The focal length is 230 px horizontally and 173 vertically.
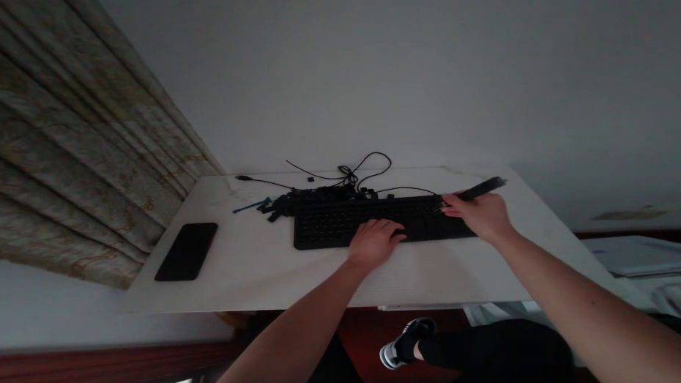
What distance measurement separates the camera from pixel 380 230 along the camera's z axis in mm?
424

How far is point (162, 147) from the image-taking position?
1.606ft

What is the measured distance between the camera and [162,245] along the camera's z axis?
0.47 meters

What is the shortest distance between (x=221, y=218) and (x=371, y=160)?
0.42 metres

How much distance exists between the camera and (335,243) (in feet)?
1.53

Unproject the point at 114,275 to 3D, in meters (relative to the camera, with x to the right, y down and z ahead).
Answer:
(-0.419, 0.207, 0.408)

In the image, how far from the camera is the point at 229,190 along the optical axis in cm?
58.9

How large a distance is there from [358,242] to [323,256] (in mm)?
90

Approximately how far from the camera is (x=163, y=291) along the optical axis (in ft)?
1.31

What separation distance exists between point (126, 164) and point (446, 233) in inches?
24.26

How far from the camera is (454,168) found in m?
0.61

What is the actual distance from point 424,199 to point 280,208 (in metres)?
0.34

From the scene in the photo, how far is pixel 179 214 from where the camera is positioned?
53.8cm

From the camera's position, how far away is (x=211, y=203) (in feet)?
1.84

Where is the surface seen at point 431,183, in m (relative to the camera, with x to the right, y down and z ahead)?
(0.229, -0.027, 0.581)

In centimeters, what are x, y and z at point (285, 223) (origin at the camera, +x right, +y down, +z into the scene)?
(-12.6, 9.7, 51.6)
